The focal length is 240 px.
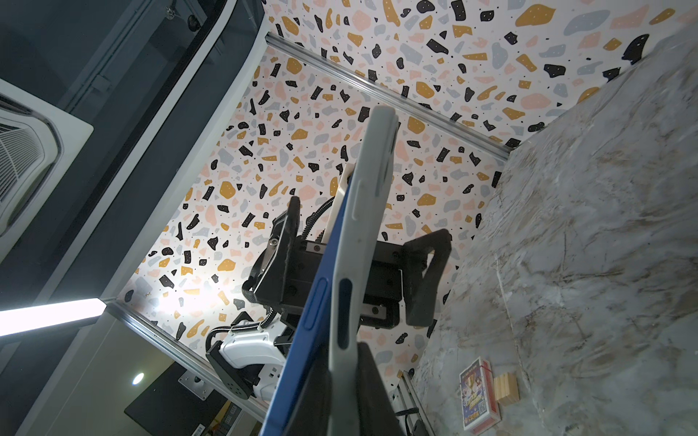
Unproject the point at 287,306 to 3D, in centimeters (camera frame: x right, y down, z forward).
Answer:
(-4.4, 6.5, 18.9)

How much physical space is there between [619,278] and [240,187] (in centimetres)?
92.2

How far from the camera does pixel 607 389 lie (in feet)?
0.79

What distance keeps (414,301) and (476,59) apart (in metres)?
0.66

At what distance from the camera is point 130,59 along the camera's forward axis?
182.9cm

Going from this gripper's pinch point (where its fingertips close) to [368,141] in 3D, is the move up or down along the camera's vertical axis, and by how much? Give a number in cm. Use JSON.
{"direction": "up", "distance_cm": 7.9}

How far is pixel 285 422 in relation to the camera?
0.07 m

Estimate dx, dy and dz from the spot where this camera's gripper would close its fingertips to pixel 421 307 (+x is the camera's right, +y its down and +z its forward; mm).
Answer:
(56, 11, 82)

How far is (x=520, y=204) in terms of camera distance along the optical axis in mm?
562

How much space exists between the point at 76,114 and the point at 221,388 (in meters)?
2.07

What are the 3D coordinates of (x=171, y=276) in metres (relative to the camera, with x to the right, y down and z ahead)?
(-0.583, 0.189, 0.827)

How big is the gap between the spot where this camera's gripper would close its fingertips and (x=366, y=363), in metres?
0.02

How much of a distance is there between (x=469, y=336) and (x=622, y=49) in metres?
0.57

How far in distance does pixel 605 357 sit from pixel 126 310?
1107 millimetres

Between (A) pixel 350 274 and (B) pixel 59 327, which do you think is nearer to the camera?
(A) pixel 350 274

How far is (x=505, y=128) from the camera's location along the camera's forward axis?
0.74 m

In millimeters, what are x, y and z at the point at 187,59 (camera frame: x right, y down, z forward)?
(-1168, -1089, 1822)

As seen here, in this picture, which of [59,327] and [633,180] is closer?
[633,180]

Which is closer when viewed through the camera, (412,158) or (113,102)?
(412,158)

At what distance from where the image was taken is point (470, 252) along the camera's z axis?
27.33 inches

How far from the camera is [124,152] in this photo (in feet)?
5.58

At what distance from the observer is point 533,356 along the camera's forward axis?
339 mm

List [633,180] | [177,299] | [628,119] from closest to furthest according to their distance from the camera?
[633,180] → [628,119] → [177,299]

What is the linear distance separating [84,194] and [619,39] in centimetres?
285.2

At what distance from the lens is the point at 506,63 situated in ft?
1.88

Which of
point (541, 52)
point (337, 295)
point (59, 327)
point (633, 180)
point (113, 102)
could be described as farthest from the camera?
point (113, 102)

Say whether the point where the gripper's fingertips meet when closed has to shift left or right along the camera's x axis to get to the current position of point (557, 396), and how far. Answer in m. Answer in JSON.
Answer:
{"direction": "right", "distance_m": 0.247}
